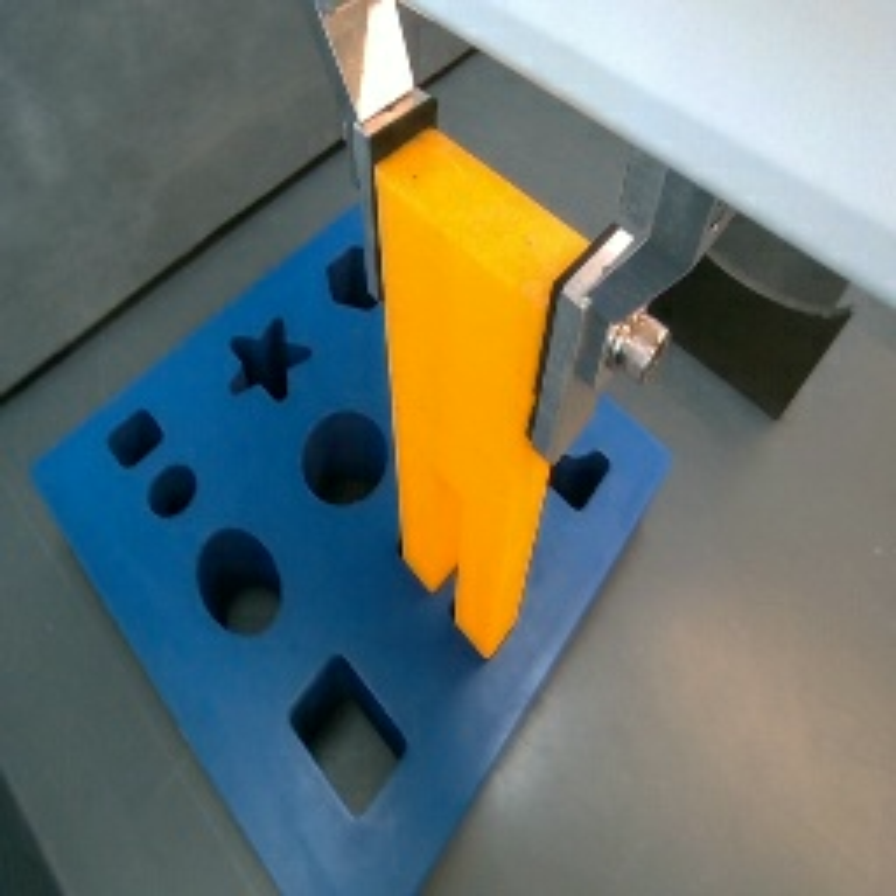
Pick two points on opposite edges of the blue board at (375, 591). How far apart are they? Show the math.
True span ≈ 23.0 cm
Endpoints: (117, 399), (527, 705)
Span in the image = √((527 - 117)² + (705 - 399)²) = 512 px
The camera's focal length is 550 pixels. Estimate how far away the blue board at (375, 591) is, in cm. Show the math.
Distance from the camera = focal length × true span / span in the image = 550 × 23.0 / 512 = 24.7 cm
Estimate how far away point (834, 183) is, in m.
0.060
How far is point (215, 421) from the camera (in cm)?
27.7
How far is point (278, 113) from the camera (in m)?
0.425
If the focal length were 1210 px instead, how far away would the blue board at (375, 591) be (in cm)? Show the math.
Distance from the camera = focal length × true span / span in the image = 1210 × 23.0 / 512 = 54.4 cm
